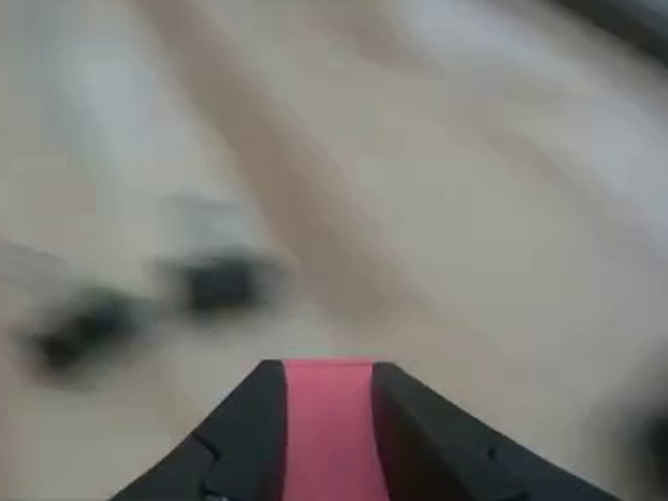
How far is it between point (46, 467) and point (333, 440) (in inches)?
3.59

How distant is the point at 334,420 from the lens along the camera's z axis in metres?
0.10

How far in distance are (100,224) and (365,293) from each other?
0.324ft

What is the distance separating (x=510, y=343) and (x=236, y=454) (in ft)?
0.44

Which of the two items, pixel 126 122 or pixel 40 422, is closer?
pixel 40 422

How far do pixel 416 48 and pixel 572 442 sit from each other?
218mm

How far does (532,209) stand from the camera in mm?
229

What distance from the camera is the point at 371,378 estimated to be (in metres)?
0.10

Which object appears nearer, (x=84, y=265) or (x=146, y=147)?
(x=84, y=265)

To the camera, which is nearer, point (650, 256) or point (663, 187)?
point (650, 256)

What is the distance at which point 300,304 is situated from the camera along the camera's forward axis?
0.618ft

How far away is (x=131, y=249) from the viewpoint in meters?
0.20

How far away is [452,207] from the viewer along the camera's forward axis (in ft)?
0.74

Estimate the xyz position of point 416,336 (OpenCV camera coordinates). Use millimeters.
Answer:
(25, 27, 183)

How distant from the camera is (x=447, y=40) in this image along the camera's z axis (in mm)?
321

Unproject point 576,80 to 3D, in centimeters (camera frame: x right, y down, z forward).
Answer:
(11.5, -8.1, 29.8)

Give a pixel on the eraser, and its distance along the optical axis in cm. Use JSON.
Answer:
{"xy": [327, 471], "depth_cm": 9.2}

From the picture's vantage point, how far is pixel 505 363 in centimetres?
17.9
